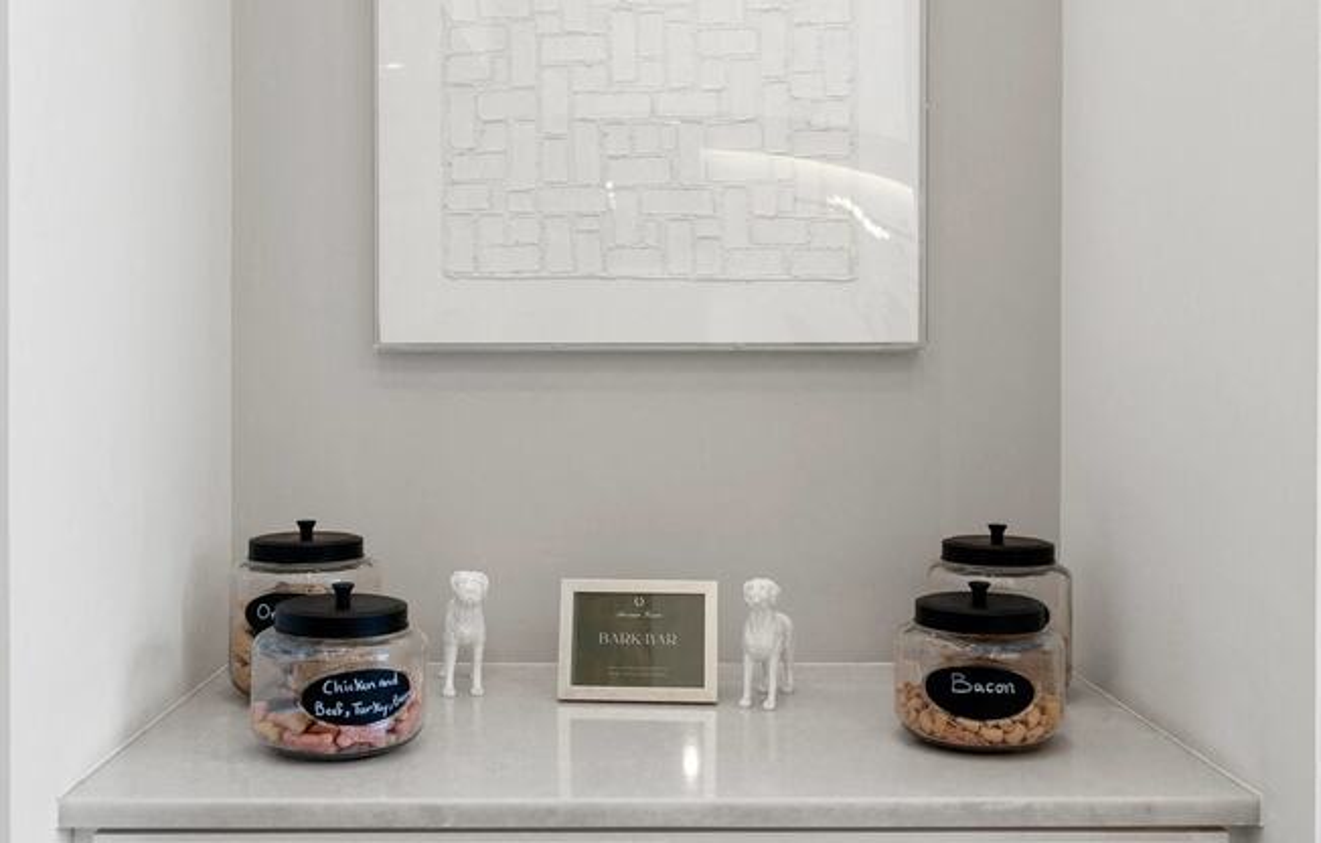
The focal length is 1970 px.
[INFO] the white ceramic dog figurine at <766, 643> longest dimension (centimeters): 16
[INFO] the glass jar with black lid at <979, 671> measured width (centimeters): 20
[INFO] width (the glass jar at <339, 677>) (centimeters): 19
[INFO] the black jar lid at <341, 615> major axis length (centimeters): 14
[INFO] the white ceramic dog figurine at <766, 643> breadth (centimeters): 6
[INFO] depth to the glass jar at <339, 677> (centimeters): 213
